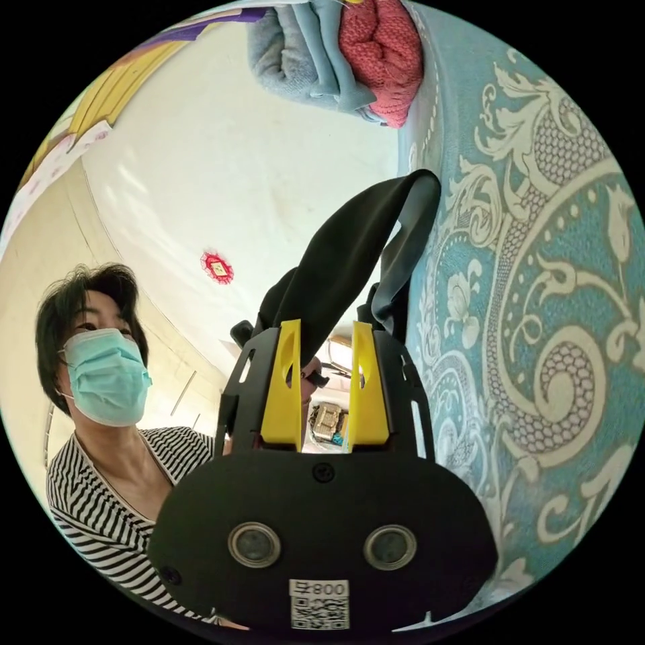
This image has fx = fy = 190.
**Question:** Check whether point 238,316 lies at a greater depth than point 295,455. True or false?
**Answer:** true

